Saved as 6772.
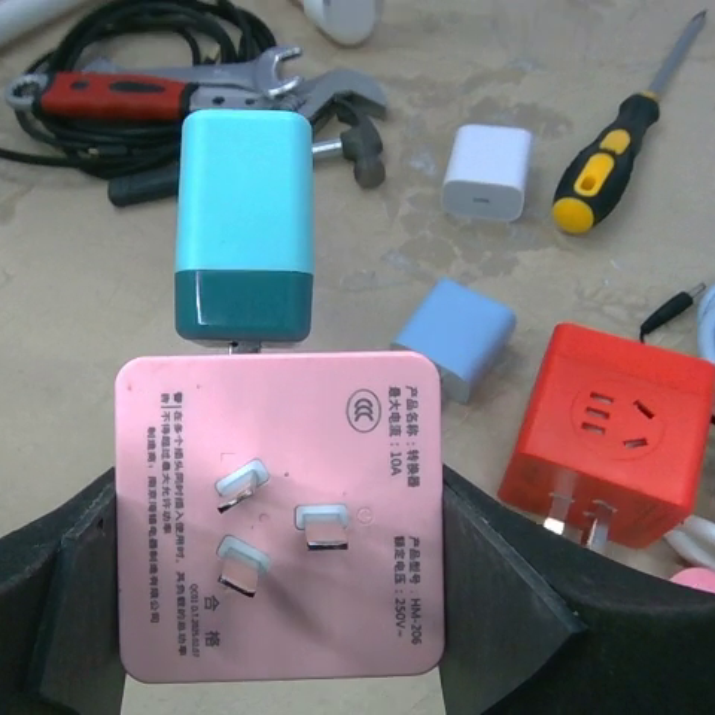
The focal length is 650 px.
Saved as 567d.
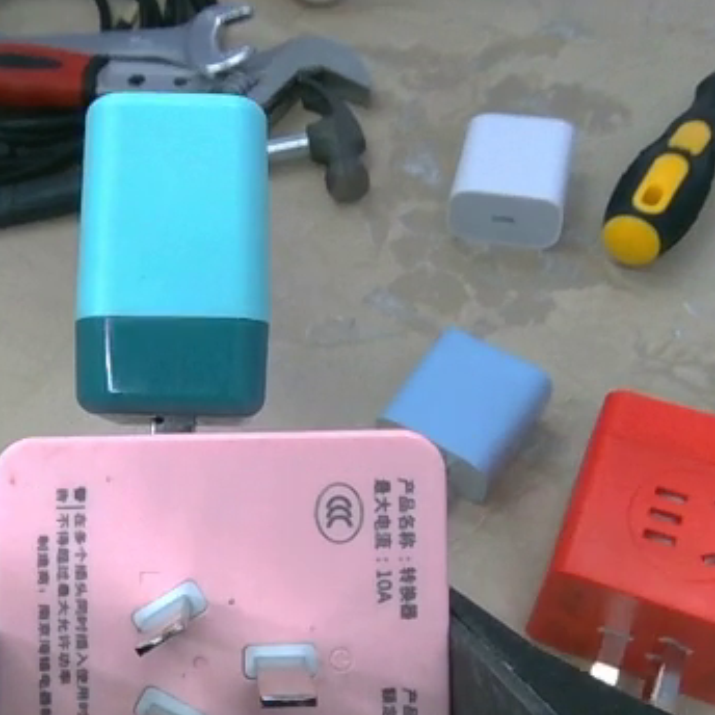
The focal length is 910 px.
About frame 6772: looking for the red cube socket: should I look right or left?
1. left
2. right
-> 2
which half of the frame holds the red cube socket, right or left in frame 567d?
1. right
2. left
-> 1
